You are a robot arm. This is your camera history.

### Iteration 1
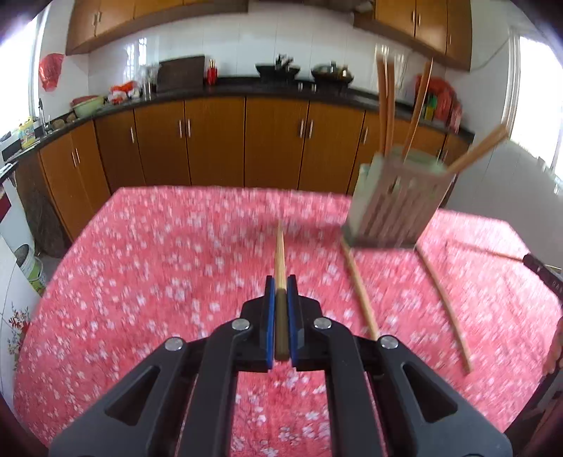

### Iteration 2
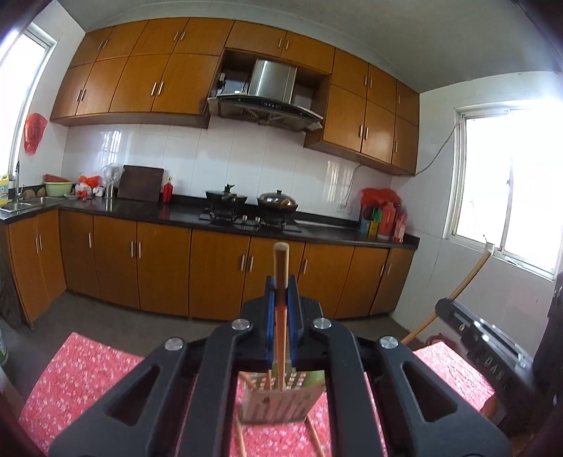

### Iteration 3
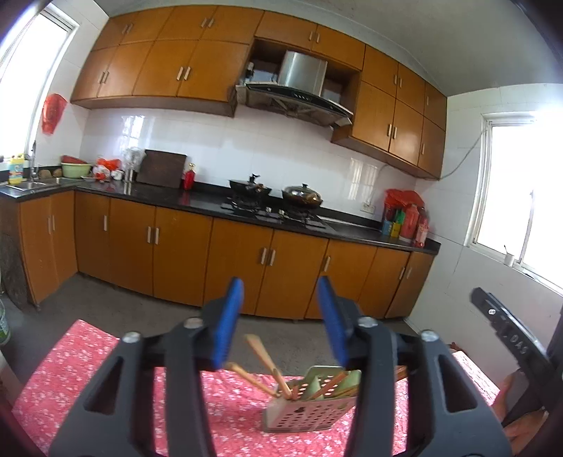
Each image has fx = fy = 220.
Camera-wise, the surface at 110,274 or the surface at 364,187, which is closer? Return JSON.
{"estimate": "surface at 110,274"}
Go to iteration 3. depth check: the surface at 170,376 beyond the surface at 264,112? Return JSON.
{"estimate": false}
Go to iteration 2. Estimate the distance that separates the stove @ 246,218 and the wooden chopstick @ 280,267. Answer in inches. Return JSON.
{"estimate_in": 57.9}
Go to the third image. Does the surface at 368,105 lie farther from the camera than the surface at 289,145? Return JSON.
{"estimate": false}
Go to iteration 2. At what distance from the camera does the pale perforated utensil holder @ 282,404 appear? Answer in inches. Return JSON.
{"estimate_in": 11.0}
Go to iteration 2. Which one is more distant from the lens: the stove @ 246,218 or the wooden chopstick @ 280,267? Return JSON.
{"estimate": "stove"}
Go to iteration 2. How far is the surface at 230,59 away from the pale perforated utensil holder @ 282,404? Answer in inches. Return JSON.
{"estimate_in": 83.9}
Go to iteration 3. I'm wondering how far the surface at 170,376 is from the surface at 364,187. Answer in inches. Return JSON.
{"estimate_in": 87.1}
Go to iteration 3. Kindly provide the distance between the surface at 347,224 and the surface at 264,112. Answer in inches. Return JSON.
{"estimate_in": 49.9}
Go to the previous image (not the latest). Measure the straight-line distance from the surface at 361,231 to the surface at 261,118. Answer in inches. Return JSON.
{"estimate_in": 56.2}
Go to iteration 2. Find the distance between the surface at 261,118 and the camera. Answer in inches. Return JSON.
{"estimate_in": 62.7}
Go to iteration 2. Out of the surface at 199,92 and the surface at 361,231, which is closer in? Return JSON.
{"estimate": "surface at 199,92"}
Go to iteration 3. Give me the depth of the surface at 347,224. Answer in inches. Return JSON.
{"estimate_in": 76.2}
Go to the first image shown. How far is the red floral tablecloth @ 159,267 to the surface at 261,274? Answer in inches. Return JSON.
{"estimate_in": 5.4}
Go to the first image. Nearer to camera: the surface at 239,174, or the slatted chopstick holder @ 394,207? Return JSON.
{"estimate": "slatted chopstick holder @ 394,207"}
